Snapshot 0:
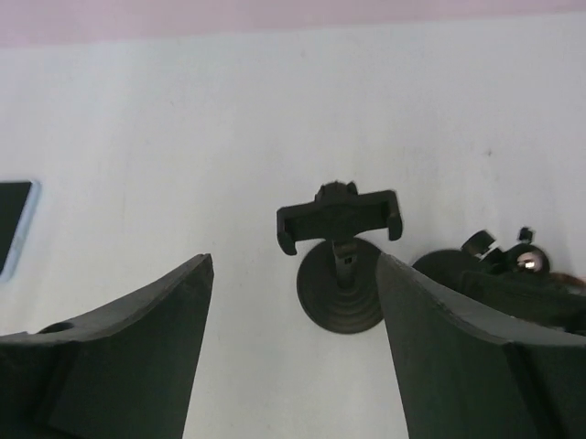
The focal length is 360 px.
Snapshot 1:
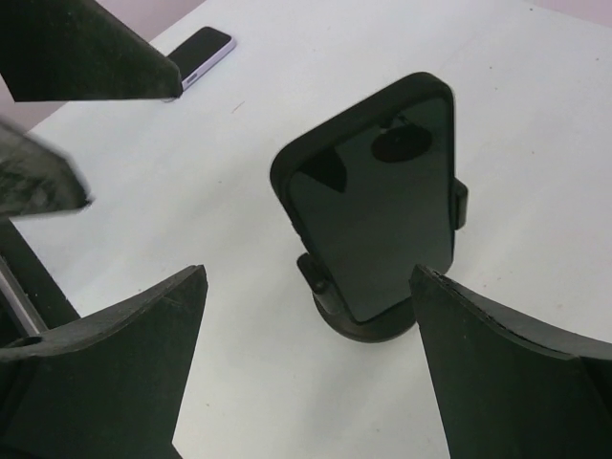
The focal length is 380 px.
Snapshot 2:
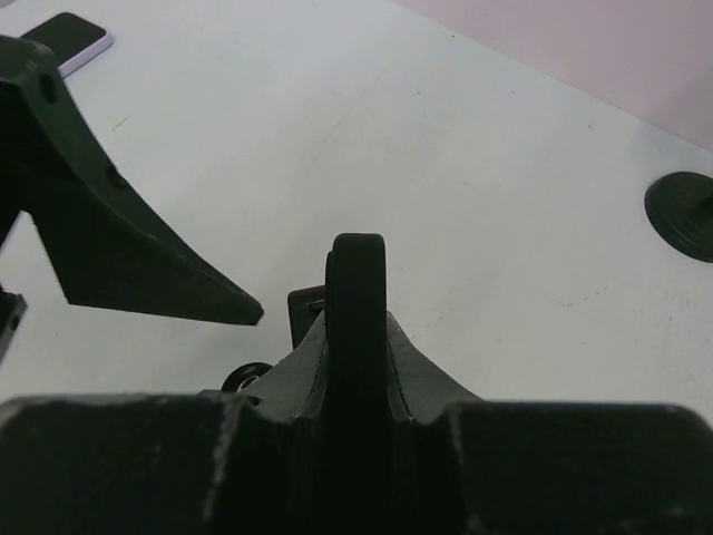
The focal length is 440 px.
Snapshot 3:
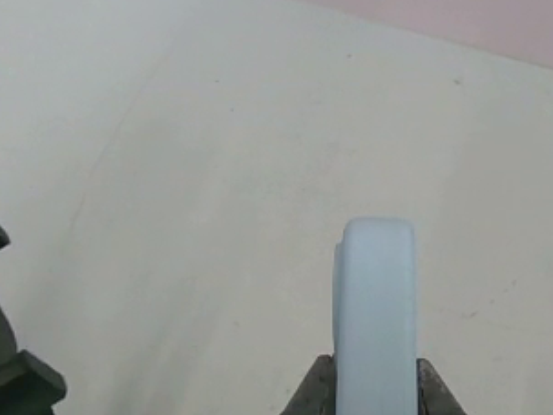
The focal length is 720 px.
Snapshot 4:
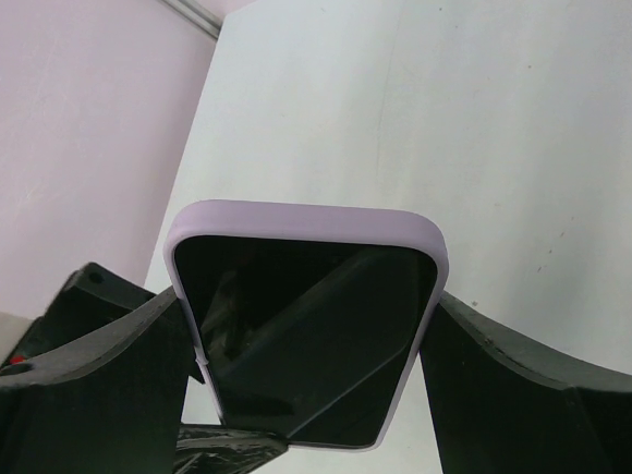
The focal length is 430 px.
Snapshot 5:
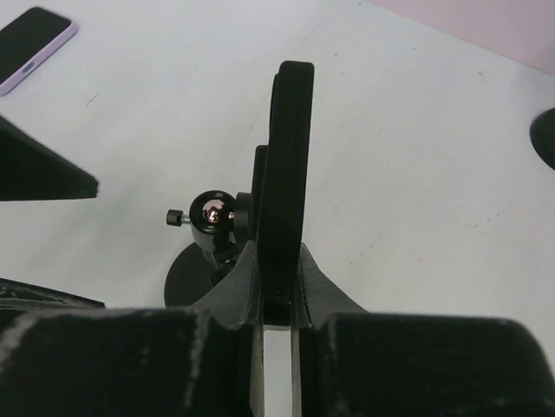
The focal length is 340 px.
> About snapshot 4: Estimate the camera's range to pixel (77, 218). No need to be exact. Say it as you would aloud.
Seventy-one centimetres.
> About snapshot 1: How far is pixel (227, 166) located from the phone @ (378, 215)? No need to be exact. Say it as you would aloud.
Thirty-two centimetres.
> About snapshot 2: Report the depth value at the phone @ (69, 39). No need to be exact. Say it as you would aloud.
Fifty centimetres.
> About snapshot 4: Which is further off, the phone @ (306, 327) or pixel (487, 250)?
Pixel (487, 250).
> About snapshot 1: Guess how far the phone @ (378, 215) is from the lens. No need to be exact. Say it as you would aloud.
Nineteen centimetres.
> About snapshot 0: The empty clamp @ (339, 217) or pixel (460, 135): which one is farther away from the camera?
Pixel (460, 135).
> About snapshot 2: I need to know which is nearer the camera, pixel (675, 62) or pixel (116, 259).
Pixel (116, 259).
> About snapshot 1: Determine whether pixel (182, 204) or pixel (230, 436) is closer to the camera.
Pixel (230, 436).
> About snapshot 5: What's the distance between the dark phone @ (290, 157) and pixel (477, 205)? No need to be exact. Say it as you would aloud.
Thirty-eight centimetres.
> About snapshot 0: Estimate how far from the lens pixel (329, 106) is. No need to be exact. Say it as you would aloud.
Fifty-one centimetres.
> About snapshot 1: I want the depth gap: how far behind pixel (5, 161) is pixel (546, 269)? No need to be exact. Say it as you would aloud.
Twenty-seven centimetres.
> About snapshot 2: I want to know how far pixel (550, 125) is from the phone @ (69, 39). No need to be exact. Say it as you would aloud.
Fifty-eight centimetres.
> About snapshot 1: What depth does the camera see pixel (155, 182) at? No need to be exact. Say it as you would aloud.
Forty-eight centimetres.
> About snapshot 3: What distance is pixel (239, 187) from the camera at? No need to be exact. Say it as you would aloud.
Fifty-six centimetres.
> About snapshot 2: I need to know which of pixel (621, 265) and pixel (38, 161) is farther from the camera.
Pixel (621, 265).
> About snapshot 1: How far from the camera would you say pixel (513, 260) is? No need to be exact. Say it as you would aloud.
Thirty-seven centimetres.
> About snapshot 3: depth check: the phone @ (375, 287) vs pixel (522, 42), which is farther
Pixel (522, 42).
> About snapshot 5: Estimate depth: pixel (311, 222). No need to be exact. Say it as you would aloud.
Thirty-eight centimetres.
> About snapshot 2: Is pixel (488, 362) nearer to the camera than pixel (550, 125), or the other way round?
Pixel (488, 362).
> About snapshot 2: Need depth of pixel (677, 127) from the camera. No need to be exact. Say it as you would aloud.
Fifty-four centimetres.
